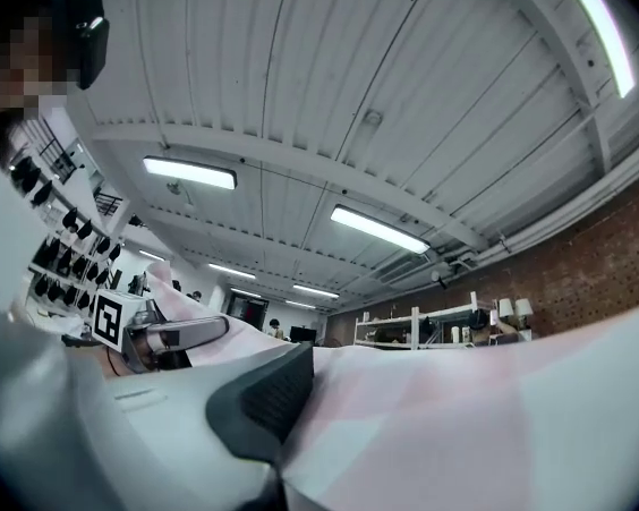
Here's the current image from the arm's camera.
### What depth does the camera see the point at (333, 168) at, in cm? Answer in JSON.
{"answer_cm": 151.4}

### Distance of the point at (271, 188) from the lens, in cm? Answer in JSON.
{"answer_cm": 201.8}

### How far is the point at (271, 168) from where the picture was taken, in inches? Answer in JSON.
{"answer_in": 68.6}

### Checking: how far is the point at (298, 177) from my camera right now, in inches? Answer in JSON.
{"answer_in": 71.2}

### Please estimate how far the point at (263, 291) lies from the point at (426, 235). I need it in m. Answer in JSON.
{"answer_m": 4.385}

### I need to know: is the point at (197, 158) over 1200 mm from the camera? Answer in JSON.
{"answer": true}

